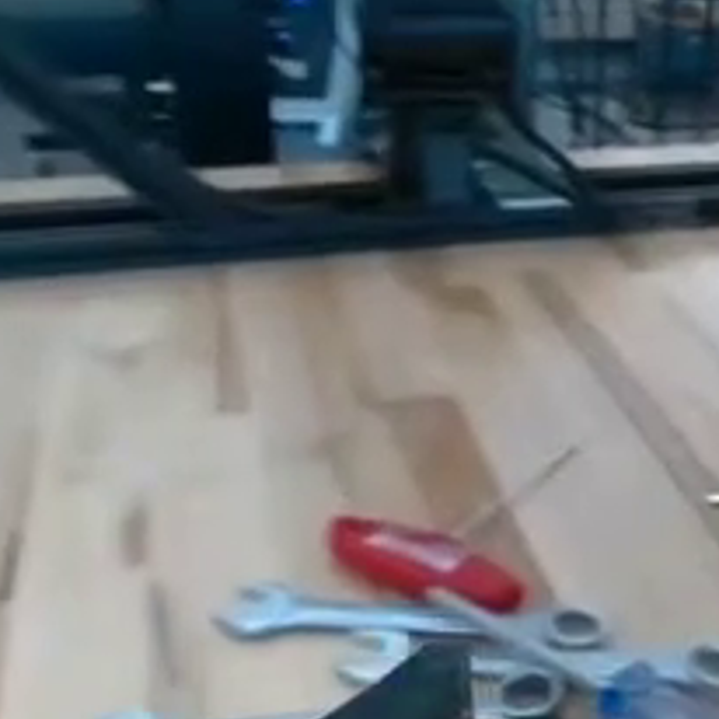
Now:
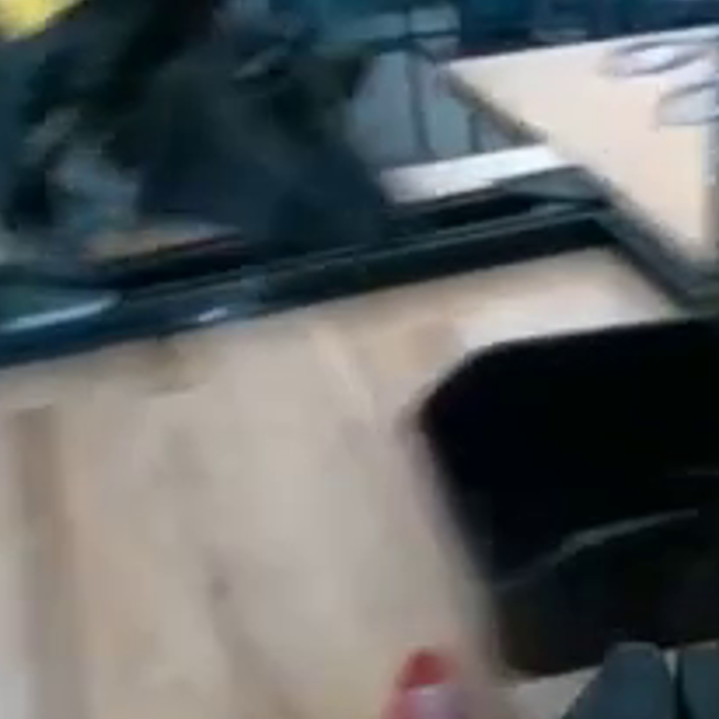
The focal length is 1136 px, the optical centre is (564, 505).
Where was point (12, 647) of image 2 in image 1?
[609, 413]
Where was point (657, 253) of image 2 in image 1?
out of view
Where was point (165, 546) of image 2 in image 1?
[699, 364]
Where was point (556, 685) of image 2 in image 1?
out of view
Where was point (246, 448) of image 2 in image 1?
out of view
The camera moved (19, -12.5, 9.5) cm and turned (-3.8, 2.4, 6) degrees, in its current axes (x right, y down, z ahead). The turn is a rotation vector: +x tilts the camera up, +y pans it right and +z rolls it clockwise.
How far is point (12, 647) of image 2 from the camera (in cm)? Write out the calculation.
Same point in image 1: (609, 413)
Lens distortion: small
Corrected for the turn = (609, 413) rotated by (3.8, -2.4, -6) degrees = (548, 335)
Disparity in x = 548 − 12 = 536 px
Pixels from centre = 548 − 564 = -16 px
Depth = (focal length × move right − pixels from centre × move ahead) ÷ disparity = (1136 × 19 − (-16) × 9.5) ÷ 536 = (21584 − (-152)) ÷ 536 = 21736 ÷ 536 = 40.6 cm
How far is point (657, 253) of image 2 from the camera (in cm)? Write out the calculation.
Same point in image 1: out of view, so can't triangulate
Estimated depth ≈ 61.3 cm
